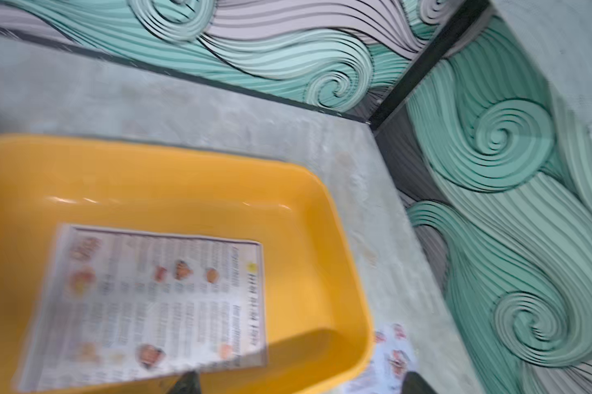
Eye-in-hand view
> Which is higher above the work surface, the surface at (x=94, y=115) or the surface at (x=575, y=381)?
the surface at (x=575, y=381)
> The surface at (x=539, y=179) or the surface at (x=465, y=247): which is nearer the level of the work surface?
the surface at (x=465, y=247)
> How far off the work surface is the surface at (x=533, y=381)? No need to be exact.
47 mm
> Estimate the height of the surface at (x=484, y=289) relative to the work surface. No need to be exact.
45 mm
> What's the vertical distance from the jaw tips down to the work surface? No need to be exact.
225 mm
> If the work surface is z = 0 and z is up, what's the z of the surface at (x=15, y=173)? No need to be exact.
46 mm
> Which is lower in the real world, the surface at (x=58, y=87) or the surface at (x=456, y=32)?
the surface at (x=58, y=87)
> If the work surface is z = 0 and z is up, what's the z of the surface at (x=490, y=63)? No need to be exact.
233 mm
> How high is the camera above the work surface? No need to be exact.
321 mm
